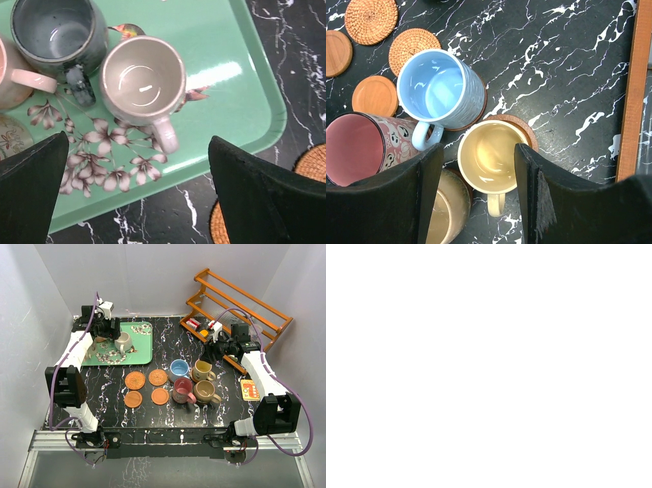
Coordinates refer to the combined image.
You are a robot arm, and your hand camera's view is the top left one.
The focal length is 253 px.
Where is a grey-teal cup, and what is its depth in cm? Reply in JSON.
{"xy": [55, 25], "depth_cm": 31.0}
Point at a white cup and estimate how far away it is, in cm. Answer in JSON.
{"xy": [142, 79], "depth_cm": 31.6}
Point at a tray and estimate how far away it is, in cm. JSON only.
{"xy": [241, 50], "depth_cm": 33.0}
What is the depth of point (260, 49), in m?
0.317
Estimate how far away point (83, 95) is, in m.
0.247
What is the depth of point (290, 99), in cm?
33.4
